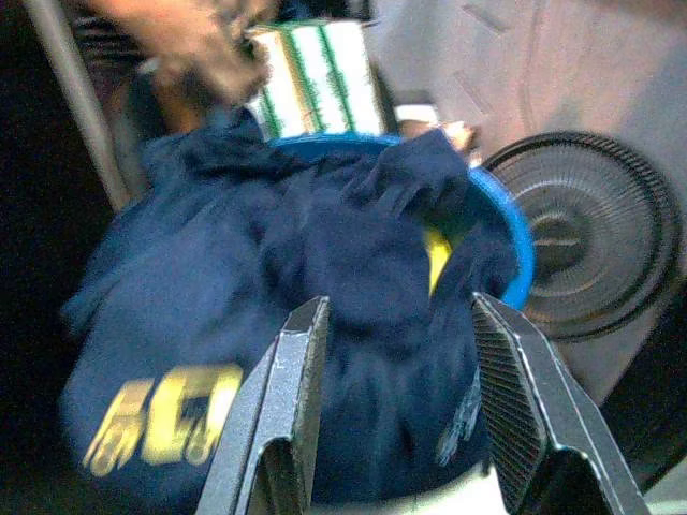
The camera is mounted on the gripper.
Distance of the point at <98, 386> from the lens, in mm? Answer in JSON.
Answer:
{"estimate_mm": 207}
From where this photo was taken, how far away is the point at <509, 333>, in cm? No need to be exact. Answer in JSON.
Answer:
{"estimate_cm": 9}
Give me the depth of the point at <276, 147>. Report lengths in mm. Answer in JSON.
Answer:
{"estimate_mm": 432}
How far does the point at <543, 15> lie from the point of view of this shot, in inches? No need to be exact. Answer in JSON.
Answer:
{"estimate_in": 39}
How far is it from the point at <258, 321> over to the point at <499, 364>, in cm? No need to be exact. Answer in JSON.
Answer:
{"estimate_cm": 17}
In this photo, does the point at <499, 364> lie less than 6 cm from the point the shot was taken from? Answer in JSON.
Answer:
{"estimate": false}
